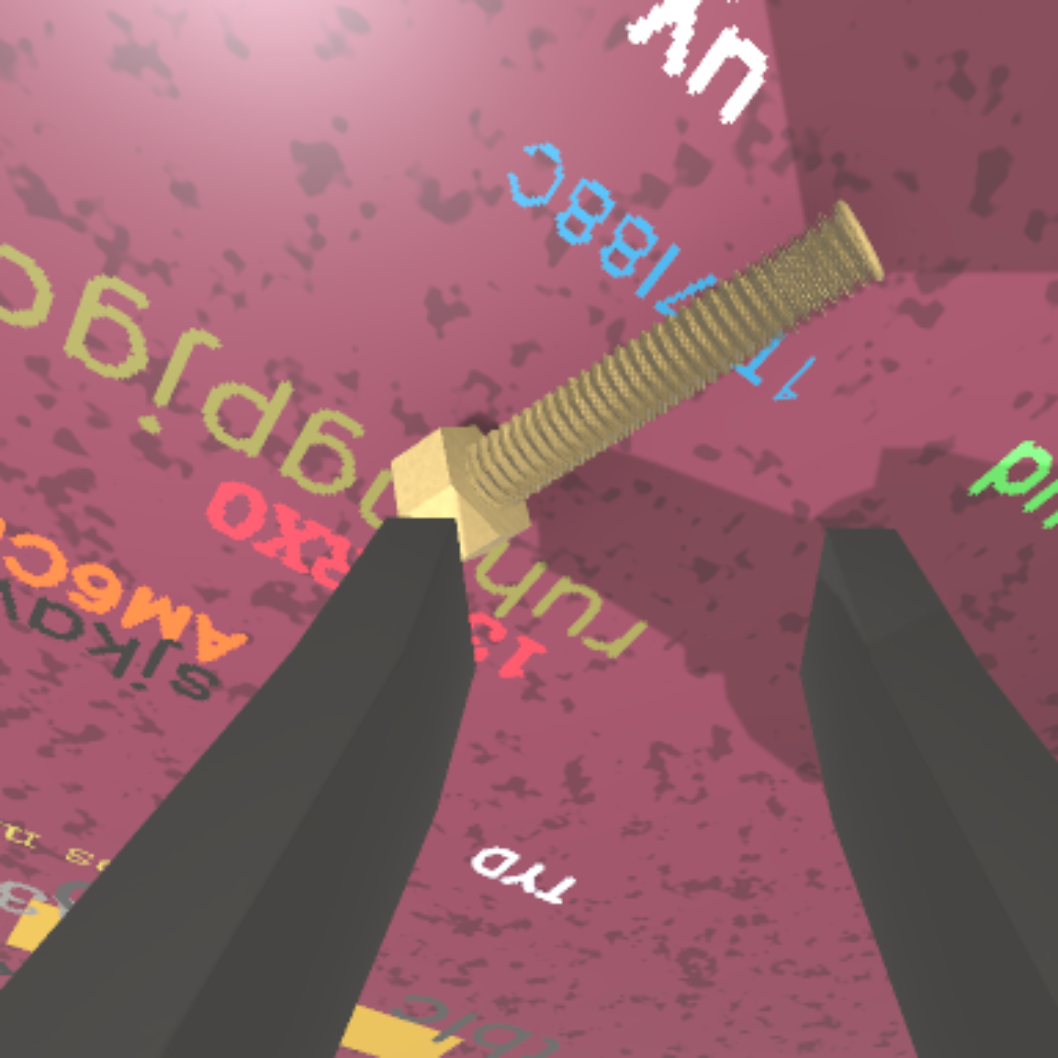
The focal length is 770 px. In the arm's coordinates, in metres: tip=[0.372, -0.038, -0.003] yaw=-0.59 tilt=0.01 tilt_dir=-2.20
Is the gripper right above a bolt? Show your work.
Bolt: at (624, 389)
Going straight down, the gripper lands at: (642, 481)
Offset right in the image ≈ -0.003 m
Offset up in the image ≈ 0.019 m
Image right, in the arm's axes = (cos(yaw), sin(yaw)) = (cos(-0.59), sin(-0.59)) = (0.831, -0.556)
Image up, in the arm's axes = (-sin(yaw), cos(yaw)) = (0.556, 0.831)
Move = offset right · image right + offset up · image up = -0.003 · (0.831, -0.556) + 0.019 · (0.556, 0.831) = (0.008, 0.017) m
Goal = tip + move = (0.372, -0.038) + (0.008, 0.017) = (0.380, -0.021) m
Length of the move = √(0.008² + 0.017²) = 0.019 m
Lined up (within 0.02 m)? 0.019 < 0.02, so yes
